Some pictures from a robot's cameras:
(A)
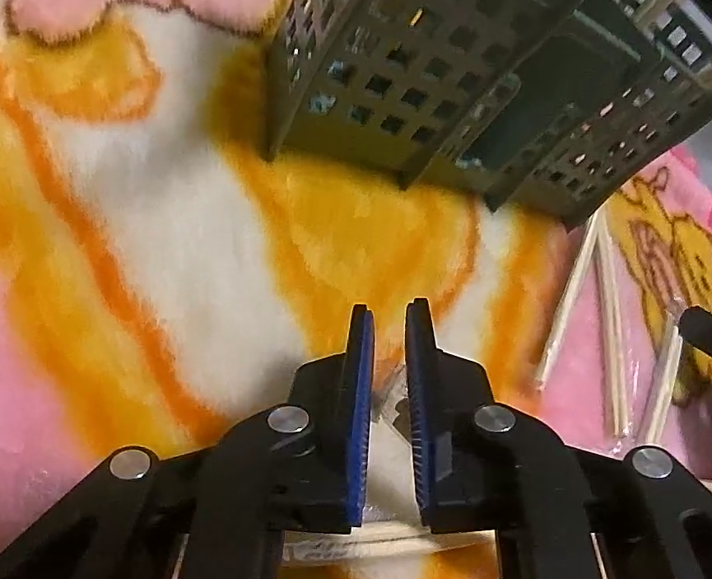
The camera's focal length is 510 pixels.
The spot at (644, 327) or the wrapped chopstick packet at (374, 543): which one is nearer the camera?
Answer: The wrapped chopstick packet at (374, 543).
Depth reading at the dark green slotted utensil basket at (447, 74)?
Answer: Roughly 15.8 cm.
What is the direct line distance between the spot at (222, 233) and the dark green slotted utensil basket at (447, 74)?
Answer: Roughly 9.1 cm.
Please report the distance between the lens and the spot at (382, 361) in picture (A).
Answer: Roughly 16.2 cm.
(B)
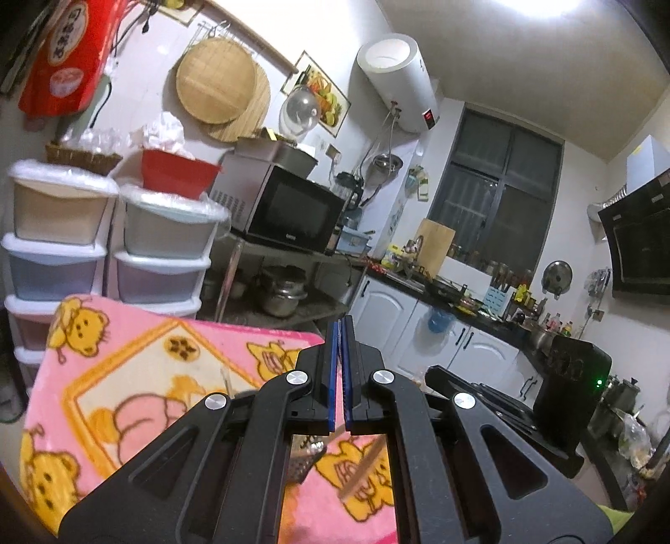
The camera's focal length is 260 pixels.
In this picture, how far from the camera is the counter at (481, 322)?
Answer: Roughly 148.4 cm.
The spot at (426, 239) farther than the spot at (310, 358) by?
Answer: Roughly 205.3 cm.
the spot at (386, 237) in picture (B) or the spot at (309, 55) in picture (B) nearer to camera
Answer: The spot at (309, 55) in picture (B).
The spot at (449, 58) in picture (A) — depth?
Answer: Roughly 15.1 cm.
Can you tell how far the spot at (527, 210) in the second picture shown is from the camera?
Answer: Roughly 191.2 cm.
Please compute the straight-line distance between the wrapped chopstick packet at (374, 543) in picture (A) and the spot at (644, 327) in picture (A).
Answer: Roughly 20.4 cm.
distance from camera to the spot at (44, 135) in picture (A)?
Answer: Roughly 13.3 cm.
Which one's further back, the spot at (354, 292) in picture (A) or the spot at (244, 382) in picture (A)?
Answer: The spot at (354, 292) in picture (A).
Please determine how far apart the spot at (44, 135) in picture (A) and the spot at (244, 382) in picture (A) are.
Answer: Roughly 9.9 cm.
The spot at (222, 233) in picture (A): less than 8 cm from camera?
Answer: No.
